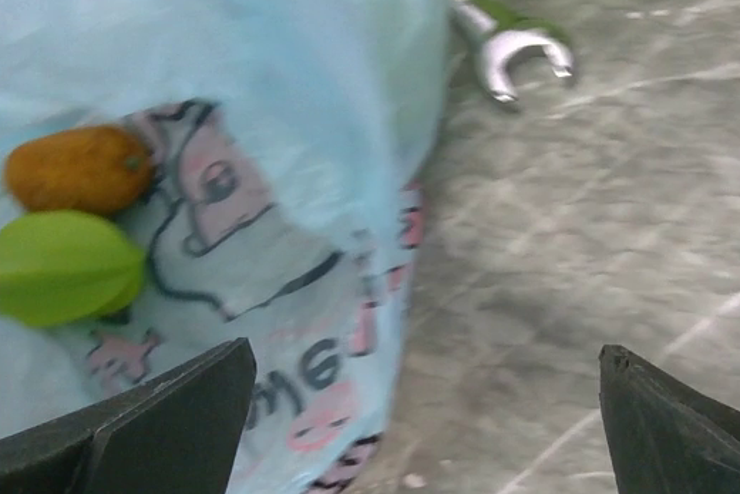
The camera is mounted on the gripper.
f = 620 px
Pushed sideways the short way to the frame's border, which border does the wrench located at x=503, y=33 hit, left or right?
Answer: right
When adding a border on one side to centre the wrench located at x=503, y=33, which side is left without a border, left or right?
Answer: left
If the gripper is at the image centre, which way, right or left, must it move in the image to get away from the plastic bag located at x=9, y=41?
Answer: right
